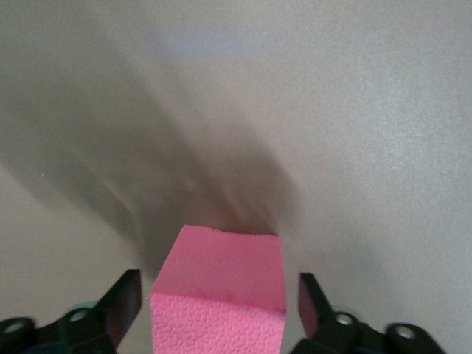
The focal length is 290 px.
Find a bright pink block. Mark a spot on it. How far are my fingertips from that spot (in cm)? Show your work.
Where the fingertips would meet: pixel (220, 288), depth ~ 16.4 cm
Bright pink block: pixel (218, 290), depth ~ 12.8 cm
Forward = object depth - fingertip depth = 12.8 - 16.4 = -3.6 cm
Right of the fingertips ~ 0.2 cm
Down from the fingertips ~ -1.3 cm
Distance = sqrt(forward**2 + right**2 + down**2) = sqrt((-3.6)**2 + 0.2**2 + (-1.3)**2) = 3.8 cm
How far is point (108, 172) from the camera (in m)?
0.17
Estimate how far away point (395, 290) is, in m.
0.18
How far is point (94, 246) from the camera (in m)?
0.19
